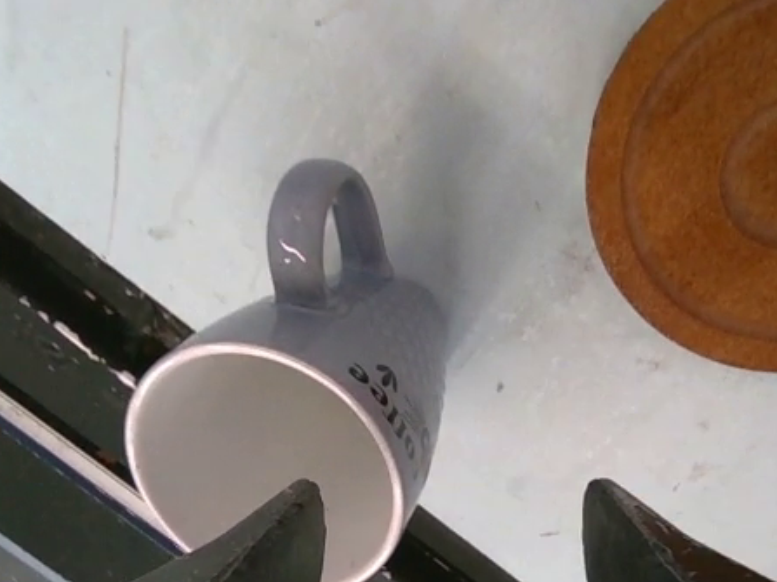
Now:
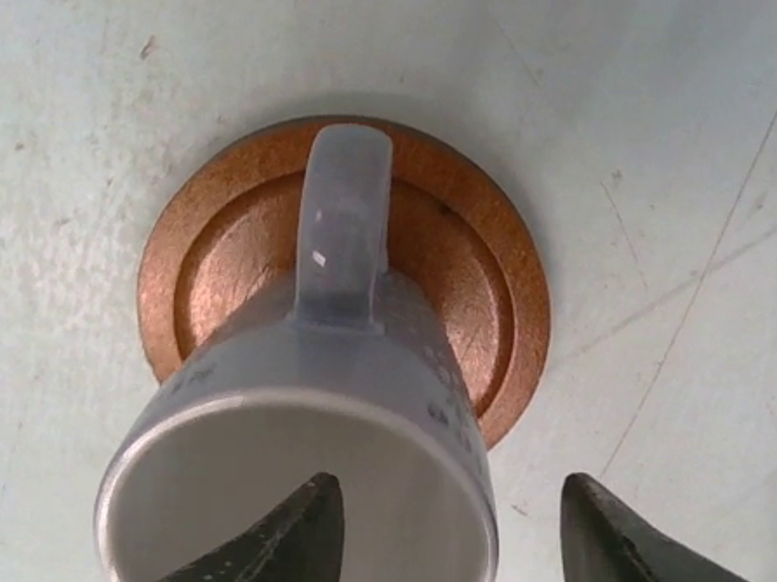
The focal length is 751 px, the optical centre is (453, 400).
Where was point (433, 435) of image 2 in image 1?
moved
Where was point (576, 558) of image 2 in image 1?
on the gripper
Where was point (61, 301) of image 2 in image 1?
[528, 21]
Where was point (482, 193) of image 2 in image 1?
out of view
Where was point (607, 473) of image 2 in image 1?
out of view
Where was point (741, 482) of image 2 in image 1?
out of view
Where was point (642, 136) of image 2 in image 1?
out of view
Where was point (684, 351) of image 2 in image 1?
out of view
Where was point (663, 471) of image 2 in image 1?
out of view
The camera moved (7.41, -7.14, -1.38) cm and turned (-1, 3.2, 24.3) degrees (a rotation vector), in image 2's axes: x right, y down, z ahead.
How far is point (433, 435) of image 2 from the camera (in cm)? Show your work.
Same point in image 1: it moved, so can't triangulate
Depth ~ 12.2 cm
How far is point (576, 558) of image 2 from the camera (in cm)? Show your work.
Same point in image 1: it moves with the camera, so can't triangulate
Depth ~ 12.9 cm
